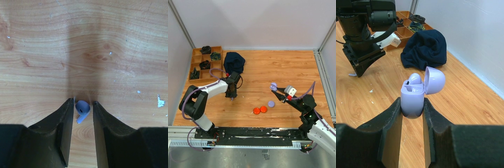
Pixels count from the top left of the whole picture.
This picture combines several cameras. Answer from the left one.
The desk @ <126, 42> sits 0.117 m from the camera.
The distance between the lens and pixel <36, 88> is 0.147 m.
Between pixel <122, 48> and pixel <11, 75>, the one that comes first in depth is pixel <122, 48>.
